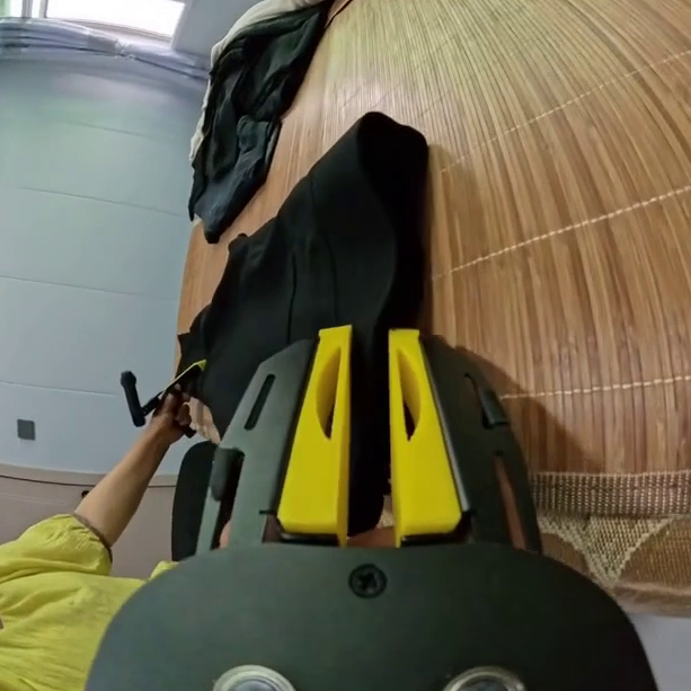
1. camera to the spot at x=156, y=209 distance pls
In camera coordinates, the spot at x=156, y=209 has a depth of 156 cm.
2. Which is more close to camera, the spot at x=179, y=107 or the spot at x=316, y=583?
Comparing the spot at x=179, y=107 with the spot at x=316, y=583, the nearer to the camera is the spot at x=316, y=583.
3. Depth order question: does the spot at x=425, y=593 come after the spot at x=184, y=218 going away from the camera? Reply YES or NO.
NO
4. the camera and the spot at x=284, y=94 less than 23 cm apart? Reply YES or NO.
NO
